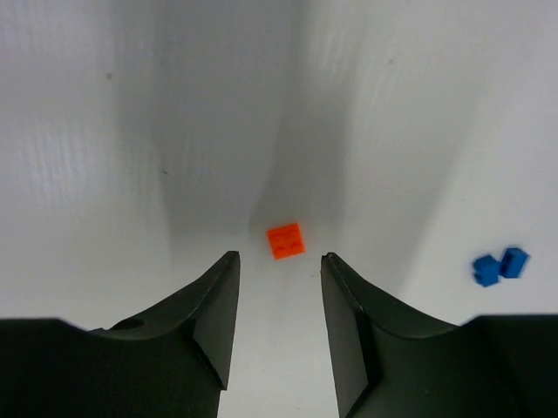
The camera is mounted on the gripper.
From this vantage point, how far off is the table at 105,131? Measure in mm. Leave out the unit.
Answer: 136
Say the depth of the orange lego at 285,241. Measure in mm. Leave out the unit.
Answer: 168
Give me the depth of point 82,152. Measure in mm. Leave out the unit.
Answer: 138
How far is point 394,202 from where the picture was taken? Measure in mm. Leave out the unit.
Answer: 167
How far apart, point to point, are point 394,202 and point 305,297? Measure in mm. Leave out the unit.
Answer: 69
